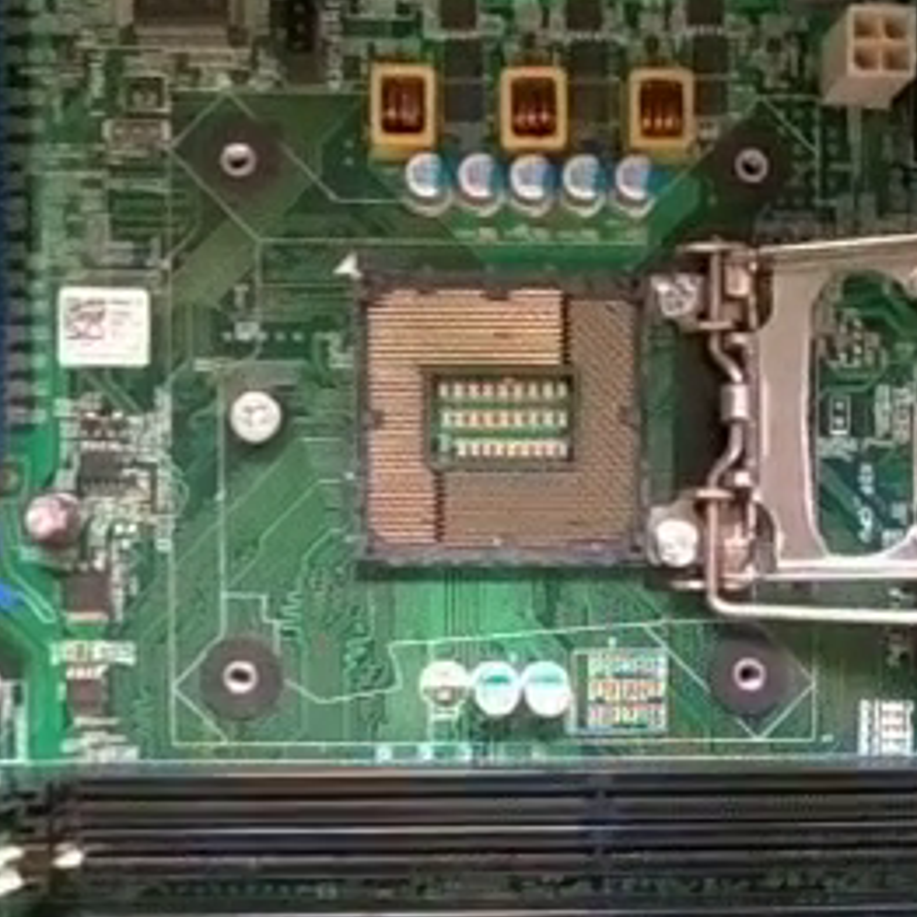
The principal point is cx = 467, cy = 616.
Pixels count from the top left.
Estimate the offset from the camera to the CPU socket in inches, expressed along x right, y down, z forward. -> [0.2, -1.1, 8.0]
